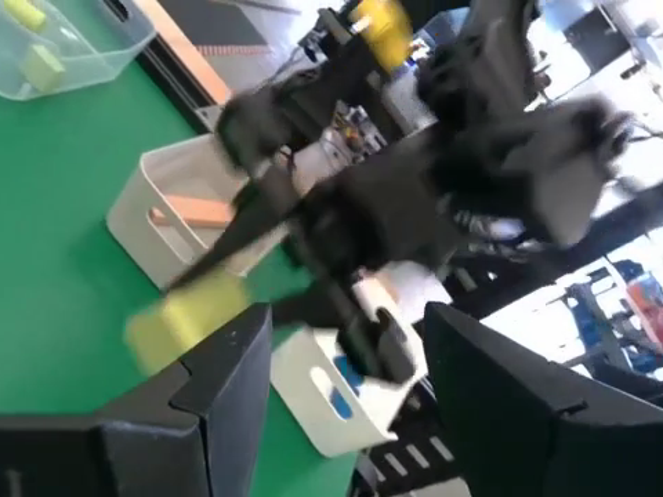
[request] What distance is point <437, 137> from the camera at (cm)? Return JSON.
[reply] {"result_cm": 26.0}
[request] What's the range from the camera to point <341, 228> (cm)? Return JSON.
[reply] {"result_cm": 24.3}
[request] How far apart, point to point, are point <341, 228> and point <437, 137> (cm)? Return JSON.
[reply] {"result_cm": 7.8}
